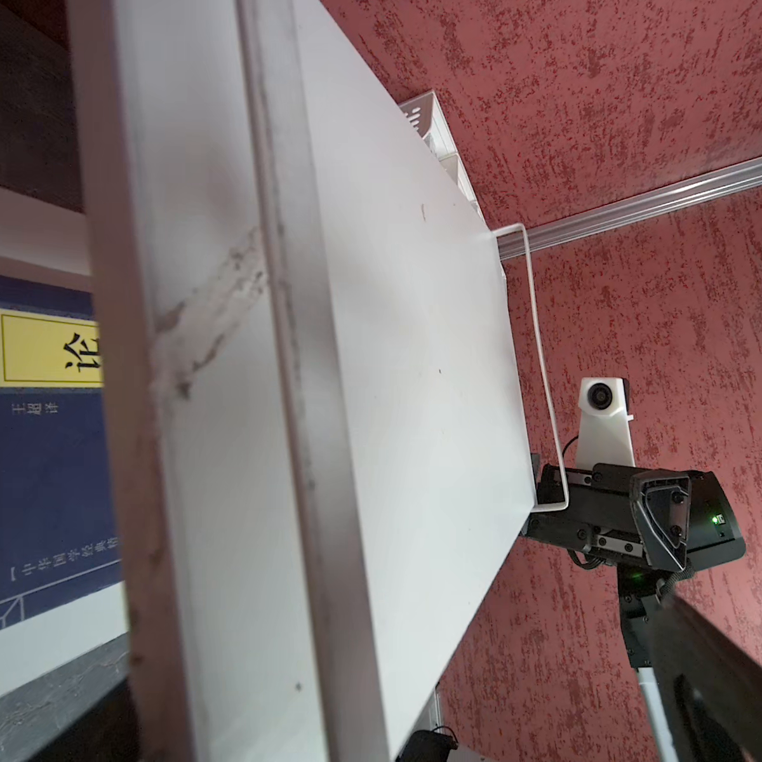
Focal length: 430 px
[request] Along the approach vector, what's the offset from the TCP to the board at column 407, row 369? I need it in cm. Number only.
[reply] 7.4
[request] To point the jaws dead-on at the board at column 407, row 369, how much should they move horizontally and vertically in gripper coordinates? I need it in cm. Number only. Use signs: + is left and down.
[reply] +1.3, -2.2
